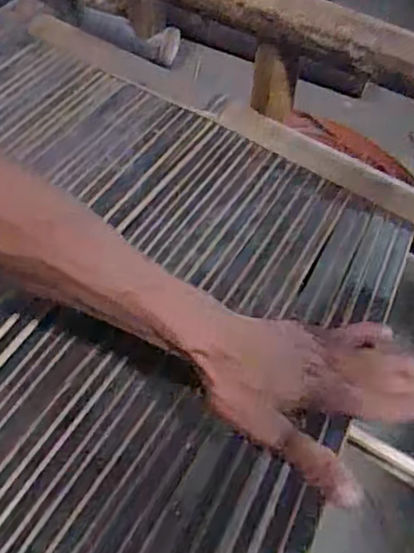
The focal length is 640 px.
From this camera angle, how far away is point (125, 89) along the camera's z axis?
695 mm

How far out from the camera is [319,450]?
1.369 feet

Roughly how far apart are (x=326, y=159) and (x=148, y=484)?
35.5cm

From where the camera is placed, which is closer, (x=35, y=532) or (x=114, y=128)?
(x=35, y=532)

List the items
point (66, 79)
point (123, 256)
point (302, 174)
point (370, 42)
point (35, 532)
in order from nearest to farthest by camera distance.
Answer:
1. point (123, 256)
2. point (35, 532)
3. point (370, 42)
4. point (302, 174)
5. point (66, 79)

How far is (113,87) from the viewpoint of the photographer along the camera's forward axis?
0.697m

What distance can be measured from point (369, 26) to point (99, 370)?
1.282ft

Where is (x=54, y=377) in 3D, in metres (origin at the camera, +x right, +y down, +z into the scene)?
(-0.116, 0.075, 0.514)

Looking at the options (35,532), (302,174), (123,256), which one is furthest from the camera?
(302,174)

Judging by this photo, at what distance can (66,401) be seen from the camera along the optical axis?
1.657 ft

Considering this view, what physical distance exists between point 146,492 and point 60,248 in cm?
19.5

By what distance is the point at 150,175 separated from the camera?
0.627m

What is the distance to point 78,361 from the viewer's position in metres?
0.519

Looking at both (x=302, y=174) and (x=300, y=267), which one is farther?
(x=302, y=174)

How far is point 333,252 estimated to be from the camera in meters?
0.585

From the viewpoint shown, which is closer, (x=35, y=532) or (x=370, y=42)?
(x=35, y=532)

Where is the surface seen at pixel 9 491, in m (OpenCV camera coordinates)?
(-0.135, 0.144, 0.472)

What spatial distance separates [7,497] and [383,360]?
281 millimetres

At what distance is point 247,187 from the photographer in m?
0.630

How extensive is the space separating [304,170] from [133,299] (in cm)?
31.2

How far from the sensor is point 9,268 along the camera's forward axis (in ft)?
1.225

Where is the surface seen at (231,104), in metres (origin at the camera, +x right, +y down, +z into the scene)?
(0.027, -0.188, 0.683)

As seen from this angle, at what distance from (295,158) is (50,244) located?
1.138ft
